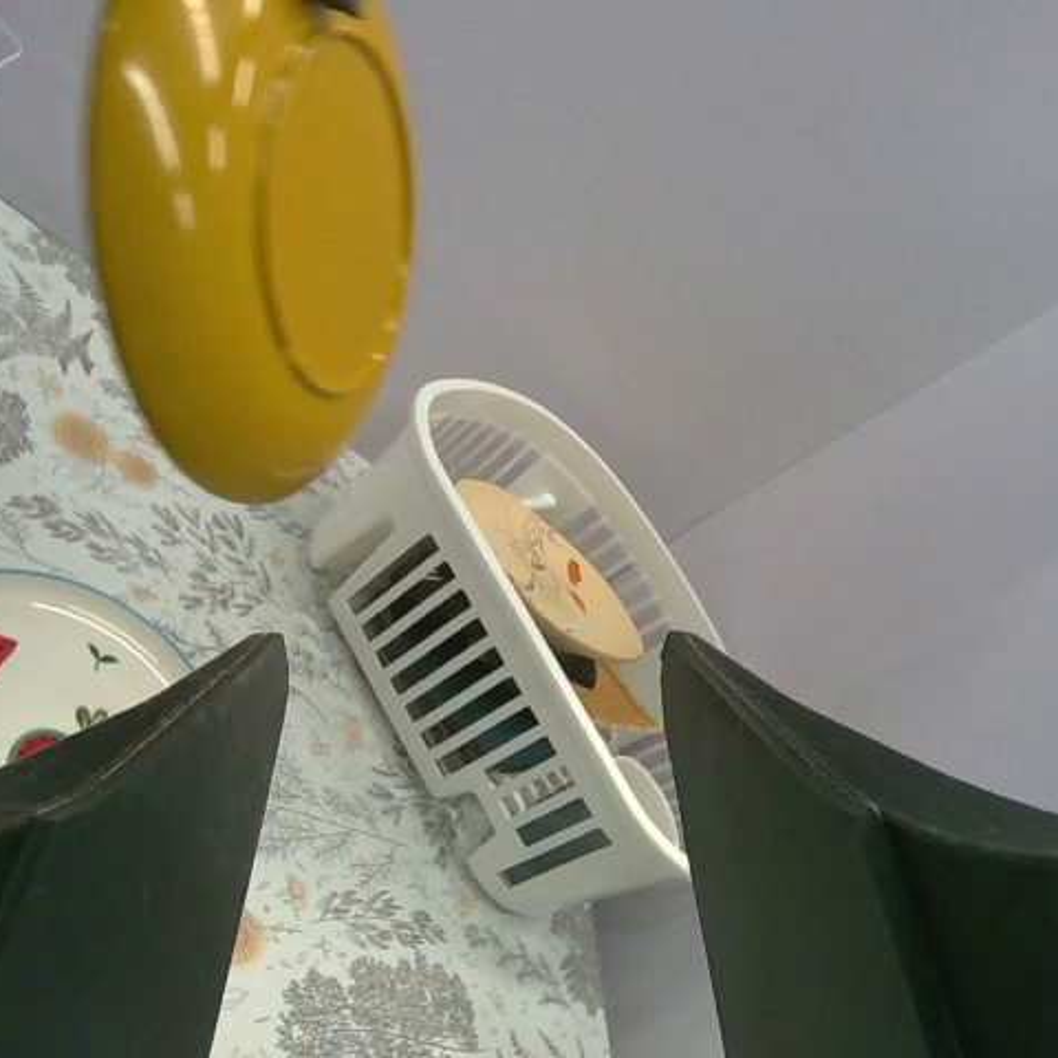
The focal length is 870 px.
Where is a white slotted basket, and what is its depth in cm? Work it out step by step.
Position in the image: (481, 704)
Opposite edges: (411, 417), (663, 880)
Size in the image = √((663 − 411)² + (880 − 417)²) = 527 px
Real size ≈ 33.9 cm
Distance from the camera = focal length × real size / size in the image = 870 × 33.9 / 527 = 56.0 cm
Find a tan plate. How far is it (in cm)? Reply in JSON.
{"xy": [569, 596], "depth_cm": 72.9}
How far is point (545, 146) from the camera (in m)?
0.66
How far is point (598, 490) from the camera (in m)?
0.82
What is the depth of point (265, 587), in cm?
62.5
